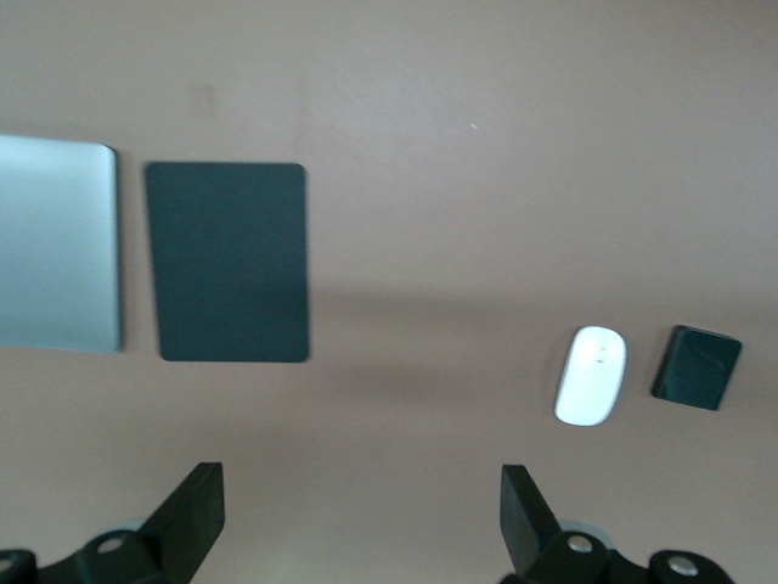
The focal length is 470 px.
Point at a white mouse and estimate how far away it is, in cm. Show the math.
Position in the image: (592, 376)
Edges: (578, 425), (606, 329)
Apparent span = √((606 - 578)² + (425 - 329)²) = 100 px
Physical span ≈ 11.1 cm
Distance from the camera = focal length · physical span / apparent span = 470 · 11.1 / 100 = 52.2 cm
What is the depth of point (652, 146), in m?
0.471
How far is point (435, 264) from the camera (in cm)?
49.0
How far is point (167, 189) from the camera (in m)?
0.468
